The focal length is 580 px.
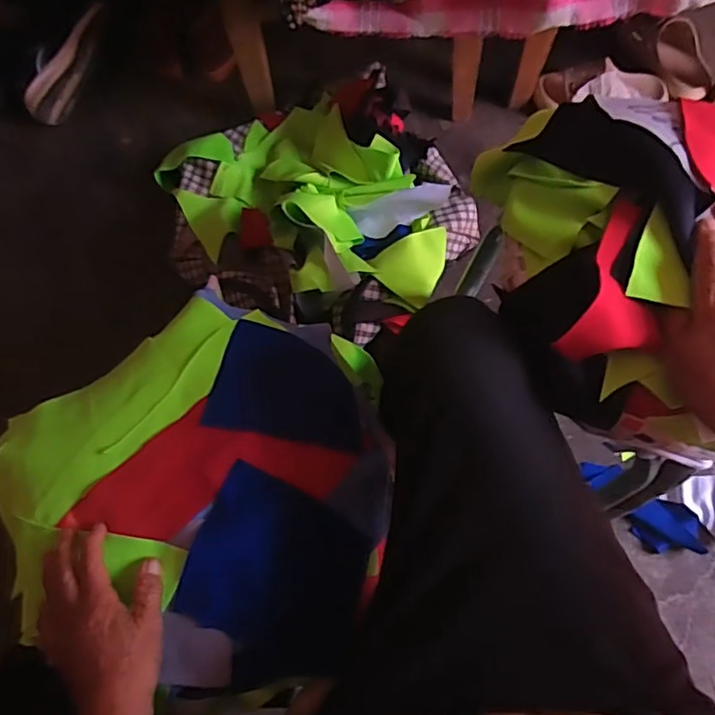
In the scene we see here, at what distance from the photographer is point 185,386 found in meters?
0.540

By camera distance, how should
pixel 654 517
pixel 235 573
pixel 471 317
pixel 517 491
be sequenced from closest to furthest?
pixel 517 491
pixel 471 317
pixel 235 573
pixel 654 517

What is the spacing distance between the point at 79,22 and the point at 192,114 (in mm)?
247

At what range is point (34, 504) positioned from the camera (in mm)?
526

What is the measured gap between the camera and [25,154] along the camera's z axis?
980mm

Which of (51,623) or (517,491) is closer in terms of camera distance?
(517,491)

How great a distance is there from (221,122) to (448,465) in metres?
0.868

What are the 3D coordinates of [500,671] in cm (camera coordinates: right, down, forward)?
(9.0, 19.7, 36.8)

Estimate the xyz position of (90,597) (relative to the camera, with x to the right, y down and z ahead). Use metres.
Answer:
(-0.210, 0.188, 0.457)

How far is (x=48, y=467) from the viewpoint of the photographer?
1.731 feet

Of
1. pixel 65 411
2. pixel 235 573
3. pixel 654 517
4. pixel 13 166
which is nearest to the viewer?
pixel 235 573

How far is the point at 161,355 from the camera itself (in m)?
0.560

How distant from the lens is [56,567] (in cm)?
48.1

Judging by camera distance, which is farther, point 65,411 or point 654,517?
point 654,517

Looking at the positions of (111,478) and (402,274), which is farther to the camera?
(402,274)

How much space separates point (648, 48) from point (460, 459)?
0.951 m

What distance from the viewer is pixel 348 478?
0.520 m

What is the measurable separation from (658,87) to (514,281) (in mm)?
764

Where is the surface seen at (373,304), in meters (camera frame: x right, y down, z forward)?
(0.024, -0.078, 0.841)

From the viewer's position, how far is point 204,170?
0.935 metres

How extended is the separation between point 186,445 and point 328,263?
37.6 cm

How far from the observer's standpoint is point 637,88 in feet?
3.232

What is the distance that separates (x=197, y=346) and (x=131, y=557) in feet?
0.641
